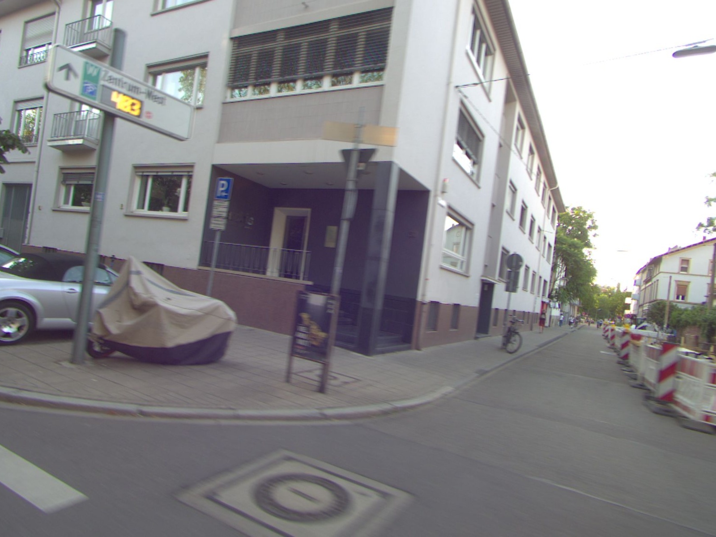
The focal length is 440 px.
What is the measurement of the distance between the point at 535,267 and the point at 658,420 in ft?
82.7

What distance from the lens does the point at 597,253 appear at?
6099cm

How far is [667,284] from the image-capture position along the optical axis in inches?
2353

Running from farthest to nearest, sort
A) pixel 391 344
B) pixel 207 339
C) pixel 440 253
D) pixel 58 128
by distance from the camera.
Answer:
1. pixel 58 128
2. pixel 440 253
3. pixel 391 344
4. pixel 207 339

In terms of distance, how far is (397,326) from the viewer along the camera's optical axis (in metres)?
11.7

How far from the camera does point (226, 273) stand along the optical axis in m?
11.3

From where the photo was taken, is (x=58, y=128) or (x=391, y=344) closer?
(x=391, y=344)

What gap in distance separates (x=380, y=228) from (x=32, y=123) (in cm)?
1915

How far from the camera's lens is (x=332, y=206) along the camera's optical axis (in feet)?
42.6

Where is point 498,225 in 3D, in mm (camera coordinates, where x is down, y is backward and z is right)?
(-1822, -19905, 6228)

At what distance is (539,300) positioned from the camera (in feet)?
115

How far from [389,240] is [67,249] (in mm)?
11837

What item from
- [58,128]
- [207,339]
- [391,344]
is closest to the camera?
[207,339]

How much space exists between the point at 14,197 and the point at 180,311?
53.8ft

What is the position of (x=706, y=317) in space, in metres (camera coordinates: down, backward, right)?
(3.11, -29.98, 22.94)

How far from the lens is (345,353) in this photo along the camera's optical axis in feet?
30.7

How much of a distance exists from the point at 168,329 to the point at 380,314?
4897 mm

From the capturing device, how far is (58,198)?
15499 mm

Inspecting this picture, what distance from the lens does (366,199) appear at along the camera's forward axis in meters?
12.5

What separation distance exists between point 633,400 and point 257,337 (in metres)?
8.05

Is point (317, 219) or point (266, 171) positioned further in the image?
point (317, 219)

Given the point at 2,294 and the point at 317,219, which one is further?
the point at 317,219

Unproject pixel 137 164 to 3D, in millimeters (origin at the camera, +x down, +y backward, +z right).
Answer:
(-3080, -13460, -6816)
